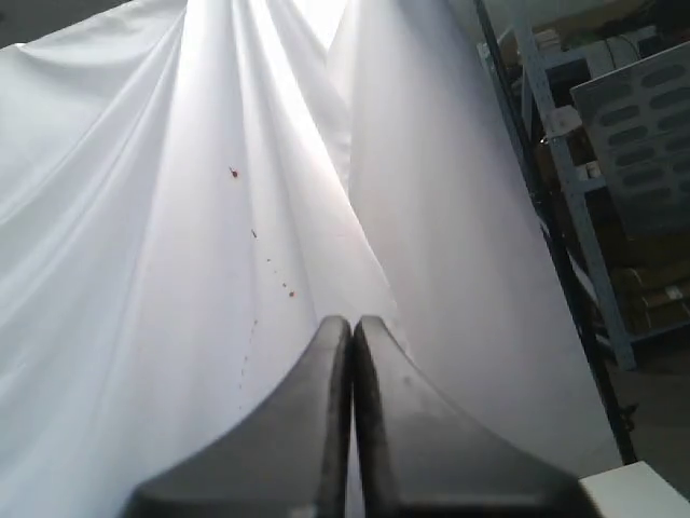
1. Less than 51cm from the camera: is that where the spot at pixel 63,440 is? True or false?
False.
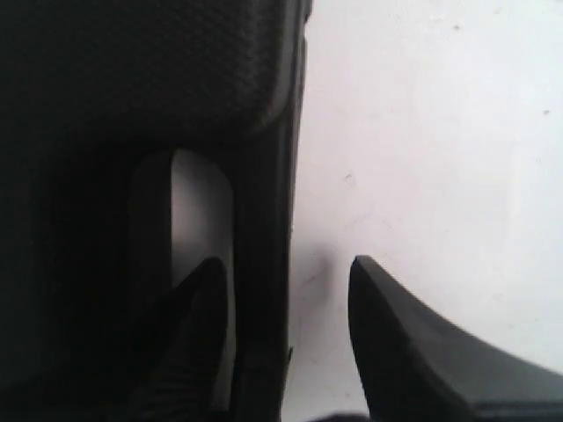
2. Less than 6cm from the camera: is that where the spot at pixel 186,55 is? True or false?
False.
